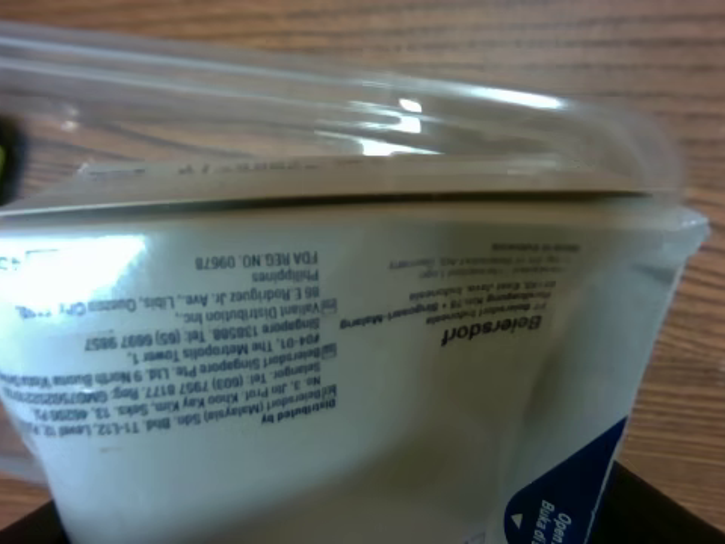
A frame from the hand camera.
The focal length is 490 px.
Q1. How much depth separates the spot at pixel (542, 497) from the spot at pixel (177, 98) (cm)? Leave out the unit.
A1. 15.6

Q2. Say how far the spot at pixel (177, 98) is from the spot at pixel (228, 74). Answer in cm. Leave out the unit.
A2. 2.8

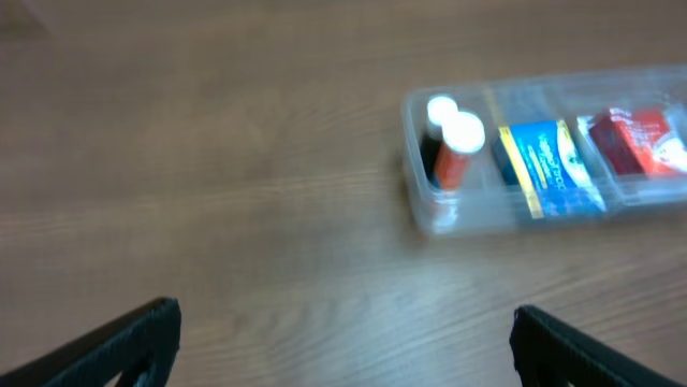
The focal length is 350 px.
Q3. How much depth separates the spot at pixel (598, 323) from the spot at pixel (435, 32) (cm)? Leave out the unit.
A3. 22.8

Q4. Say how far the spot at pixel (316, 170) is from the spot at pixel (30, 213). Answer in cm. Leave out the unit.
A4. 35.7

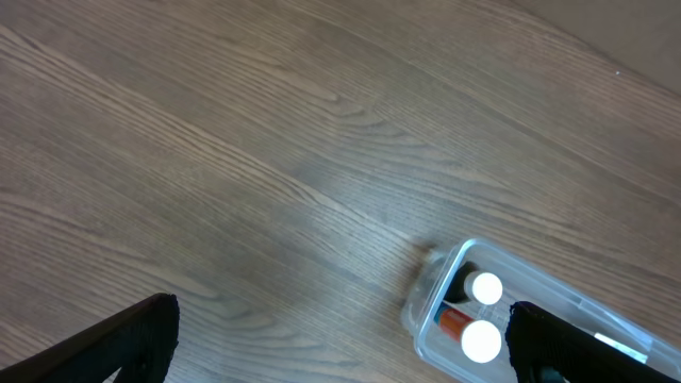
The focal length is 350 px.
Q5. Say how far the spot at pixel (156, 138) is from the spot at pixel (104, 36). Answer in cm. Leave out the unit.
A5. 14.5

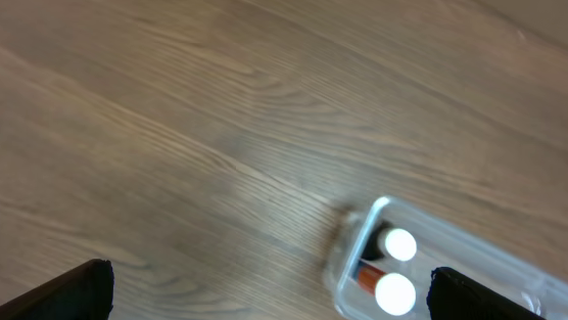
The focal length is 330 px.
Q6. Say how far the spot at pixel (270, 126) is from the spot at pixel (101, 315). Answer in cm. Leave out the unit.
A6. 36.7

